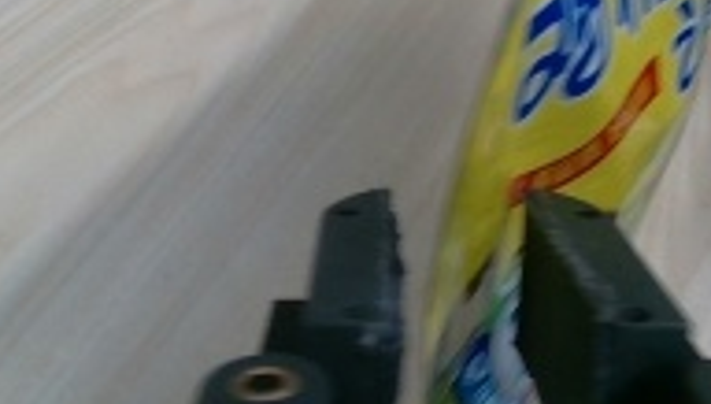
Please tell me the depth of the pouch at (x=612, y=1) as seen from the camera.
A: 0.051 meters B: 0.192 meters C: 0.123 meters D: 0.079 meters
C: 0.123 meters

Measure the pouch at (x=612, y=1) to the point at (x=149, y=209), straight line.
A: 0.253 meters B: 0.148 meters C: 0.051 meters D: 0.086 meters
B: 0.148 meters

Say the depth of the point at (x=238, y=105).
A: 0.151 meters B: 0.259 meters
B: 0.259 meters

